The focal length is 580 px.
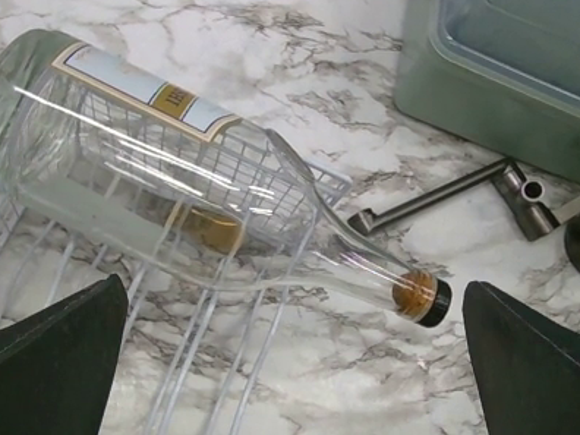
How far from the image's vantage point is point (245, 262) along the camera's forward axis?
331 millimetres

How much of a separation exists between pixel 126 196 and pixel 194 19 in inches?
11.29

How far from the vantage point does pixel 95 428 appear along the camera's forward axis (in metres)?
0.133

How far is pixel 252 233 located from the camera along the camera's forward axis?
0.316 meters

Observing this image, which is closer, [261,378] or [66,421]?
[66,421]

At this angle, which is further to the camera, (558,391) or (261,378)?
(261,378)

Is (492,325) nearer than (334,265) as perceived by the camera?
Yes

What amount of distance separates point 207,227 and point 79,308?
7.56 inches

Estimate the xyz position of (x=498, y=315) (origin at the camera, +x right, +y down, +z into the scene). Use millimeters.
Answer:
(45, 21, 120)

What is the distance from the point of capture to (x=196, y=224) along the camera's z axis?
314 mm

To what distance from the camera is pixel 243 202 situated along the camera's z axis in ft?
0.984

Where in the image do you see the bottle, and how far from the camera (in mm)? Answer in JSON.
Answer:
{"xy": [141, 157], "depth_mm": 287}

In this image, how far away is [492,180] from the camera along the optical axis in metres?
0.559

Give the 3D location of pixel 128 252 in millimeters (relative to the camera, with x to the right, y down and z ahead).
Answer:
(-86, 19, 311)

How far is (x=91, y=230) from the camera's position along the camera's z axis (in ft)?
1.001

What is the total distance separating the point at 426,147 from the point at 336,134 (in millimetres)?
95

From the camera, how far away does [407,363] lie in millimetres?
469

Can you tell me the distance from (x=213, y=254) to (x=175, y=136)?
0.076 meters
